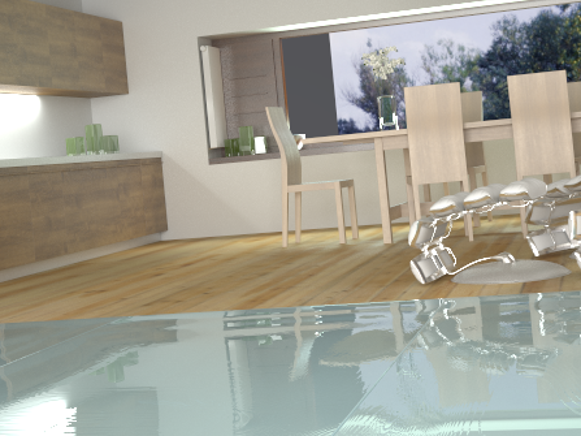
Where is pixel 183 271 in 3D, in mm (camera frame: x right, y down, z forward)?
(-658, 326, 7130)

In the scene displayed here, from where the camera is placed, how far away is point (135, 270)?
297 inches

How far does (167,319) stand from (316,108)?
5.69 metres

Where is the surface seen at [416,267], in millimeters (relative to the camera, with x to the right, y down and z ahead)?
(569, 221, 5246)

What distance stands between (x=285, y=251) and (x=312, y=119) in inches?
109

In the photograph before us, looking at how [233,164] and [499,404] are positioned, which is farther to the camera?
[233,164]

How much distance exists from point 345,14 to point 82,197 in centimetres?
283

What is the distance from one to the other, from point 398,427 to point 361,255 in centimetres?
441

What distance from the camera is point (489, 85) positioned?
32.8 ft

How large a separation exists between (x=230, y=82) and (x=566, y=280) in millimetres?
5947

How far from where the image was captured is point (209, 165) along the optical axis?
1024 cm

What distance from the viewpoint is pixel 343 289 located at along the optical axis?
5433 mm

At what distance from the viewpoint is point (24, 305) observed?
6024mm

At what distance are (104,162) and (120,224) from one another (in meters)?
0.55

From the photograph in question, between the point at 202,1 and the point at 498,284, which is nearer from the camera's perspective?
the point at 498,284

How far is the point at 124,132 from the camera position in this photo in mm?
10417

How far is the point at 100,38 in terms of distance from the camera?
985 cm

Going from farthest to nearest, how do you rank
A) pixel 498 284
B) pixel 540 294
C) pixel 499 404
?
pixel 498 284 > pixel 540 294 > pixel 499 404

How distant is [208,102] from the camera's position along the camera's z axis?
1022 cm

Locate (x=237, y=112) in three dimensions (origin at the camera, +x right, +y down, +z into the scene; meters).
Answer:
(-0.49, -0.97, 10.52)

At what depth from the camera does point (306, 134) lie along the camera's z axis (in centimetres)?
1044

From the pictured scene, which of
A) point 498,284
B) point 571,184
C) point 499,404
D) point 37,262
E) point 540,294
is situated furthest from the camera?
point 37,262

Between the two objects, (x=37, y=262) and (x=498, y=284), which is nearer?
(x=498, y=284)
